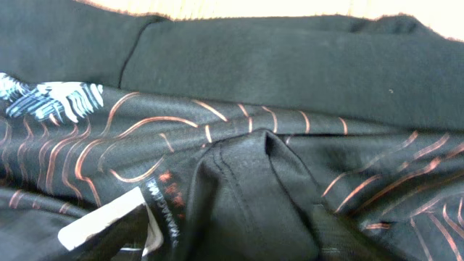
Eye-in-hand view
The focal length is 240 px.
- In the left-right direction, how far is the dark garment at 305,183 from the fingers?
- Roughly 2.9 centimetres to the right for the dark garment at 305,183.
